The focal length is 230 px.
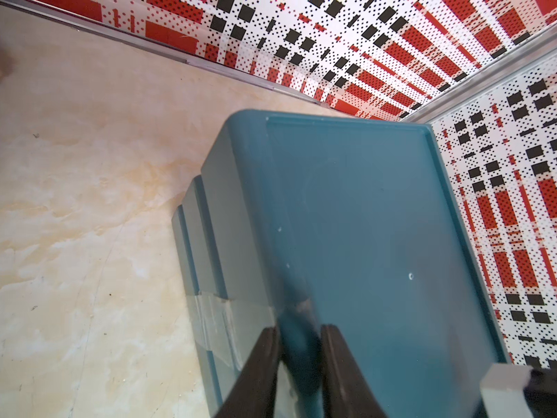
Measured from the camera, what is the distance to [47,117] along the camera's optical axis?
0.255 metres

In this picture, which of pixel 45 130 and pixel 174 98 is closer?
pixel 45 130

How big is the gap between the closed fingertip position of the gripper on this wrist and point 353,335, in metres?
0.035

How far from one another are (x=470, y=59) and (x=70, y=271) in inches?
27.13

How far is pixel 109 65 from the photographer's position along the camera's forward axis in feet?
0.974

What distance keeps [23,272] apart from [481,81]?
0.759m

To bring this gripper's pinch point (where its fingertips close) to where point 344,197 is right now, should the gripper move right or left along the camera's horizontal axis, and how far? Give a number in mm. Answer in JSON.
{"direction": "right", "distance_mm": 31}

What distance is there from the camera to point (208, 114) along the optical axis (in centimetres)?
34.8

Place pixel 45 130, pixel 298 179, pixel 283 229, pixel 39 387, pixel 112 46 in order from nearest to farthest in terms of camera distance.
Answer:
pixel 283 229 → pixel 298 179 → pixel 39 387 → pixel 45 130 → pixel 112 46

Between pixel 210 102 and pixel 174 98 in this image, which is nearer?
pixel 174 98

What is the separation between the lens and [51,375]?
21.5 cm

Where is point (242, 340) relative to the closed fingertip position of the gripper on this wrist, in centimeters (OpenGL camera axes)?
(-2.6, -1.6, -3.1)

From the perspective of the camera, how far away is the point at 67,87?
0.270m

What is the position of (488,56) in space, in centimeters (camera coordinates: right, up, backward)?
(41.3, 27.9, -42.4)

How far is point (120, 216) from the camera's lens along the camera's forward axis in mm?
264

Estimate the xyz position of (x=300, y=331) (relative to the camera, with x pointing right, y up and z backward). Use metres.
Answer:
(0.008, -0.042, -0.085)

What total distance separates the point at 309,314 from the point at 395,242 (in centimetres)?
8.7

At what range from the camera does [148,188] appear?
0.283m

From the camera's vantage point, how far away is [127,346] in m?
0.243

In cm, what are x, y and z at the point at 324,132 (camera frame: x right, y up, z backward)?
(2.8, 4.2, -13.5)

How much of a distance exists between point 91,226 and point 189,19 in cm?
29.0

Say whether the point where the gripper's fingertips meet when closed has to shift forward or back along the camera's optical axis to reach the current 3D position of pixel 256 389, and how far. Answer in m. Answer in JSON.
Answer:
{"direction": "back", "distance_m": 0.033}

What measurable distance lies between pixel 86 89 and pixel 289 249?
31.9 cm

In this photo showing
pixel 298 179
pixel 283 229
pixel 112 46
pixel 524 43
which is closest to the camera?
pixel 283 229

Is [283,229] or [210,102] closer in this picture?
[283,229]

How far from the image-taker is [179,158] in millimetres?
309

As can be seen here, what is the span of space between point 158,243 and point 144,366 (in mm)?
114
